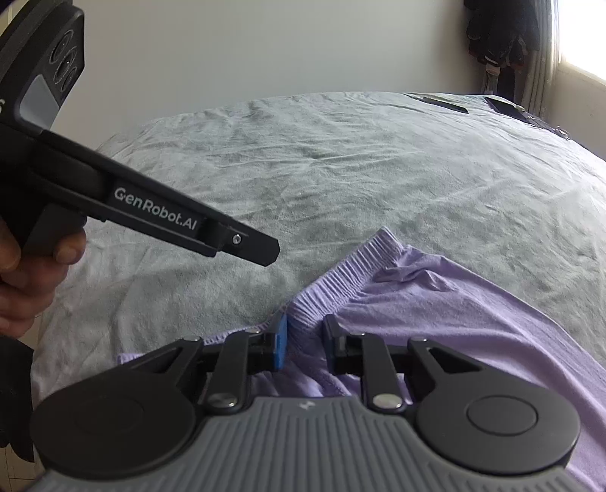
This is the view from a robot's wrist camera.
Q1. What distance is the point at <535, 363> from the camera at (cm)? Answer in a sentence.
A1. The z-distance from the camera to the point at <535, 363> is 12 centimetres.

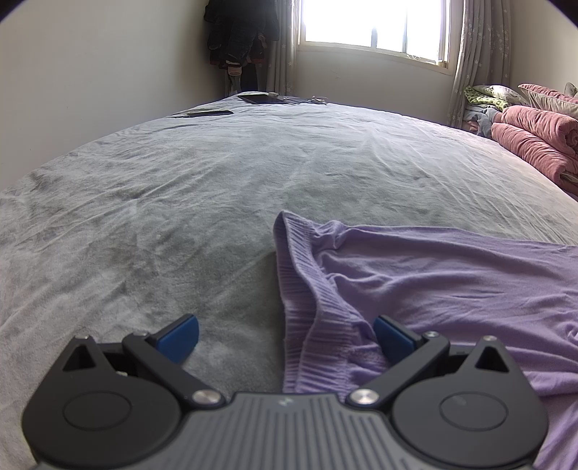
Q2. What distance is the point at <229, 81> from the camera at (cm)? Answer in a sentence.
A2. The z-distance from the camera to the point at <229, 81> is 205 centimetres.

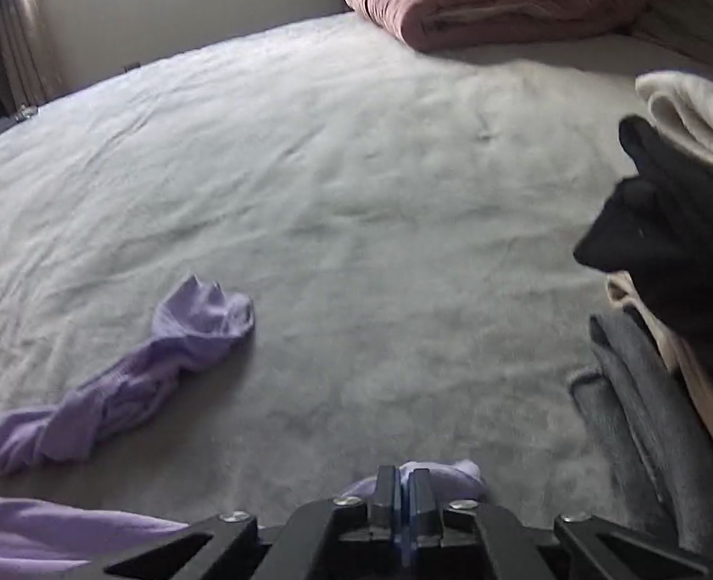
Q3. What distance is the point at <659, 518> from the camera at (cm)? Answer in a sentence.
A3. The z-distance from the camera to the point at <659, 518> is 16 centimetres.

